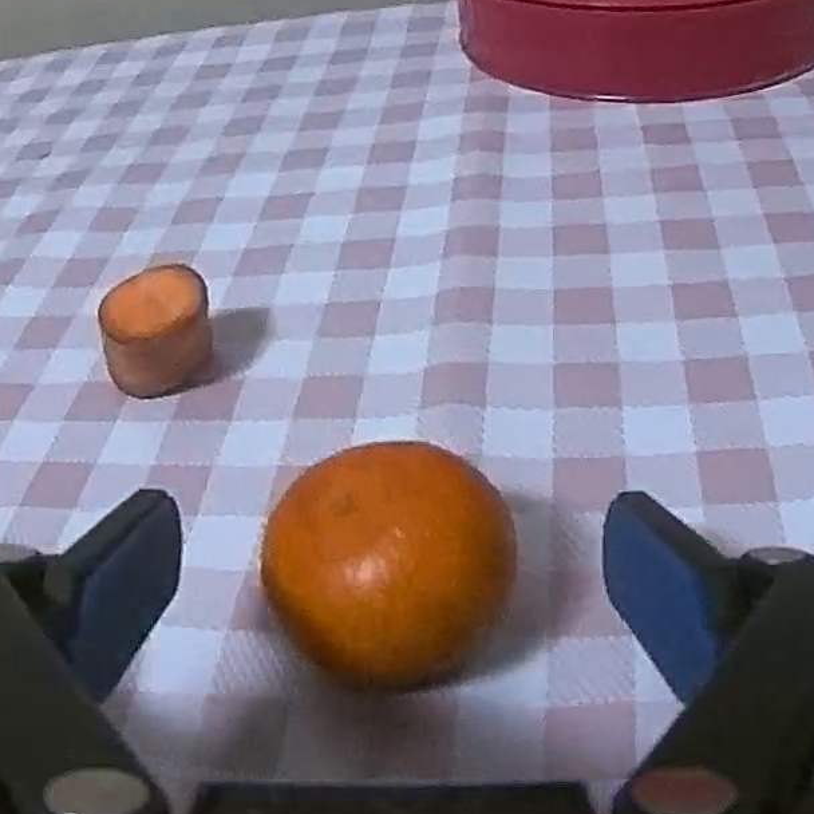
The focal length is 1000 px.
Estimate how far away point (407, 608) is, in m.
0.142
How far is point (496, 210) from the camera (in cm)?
28.4
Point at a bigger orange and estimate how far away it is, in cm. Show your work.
Location: (388, 560)
Edge pixels: (302, 655), (476, 467)
Span in the image = √((476 - 302)² + (655 - 467)²) = 256 px
True span ≈ 4.0 cm
Depth = focal length · true span / span in the image = 1000 · 4.0 / 256 = 15.6 cm
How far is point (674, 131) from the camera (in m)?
0.309
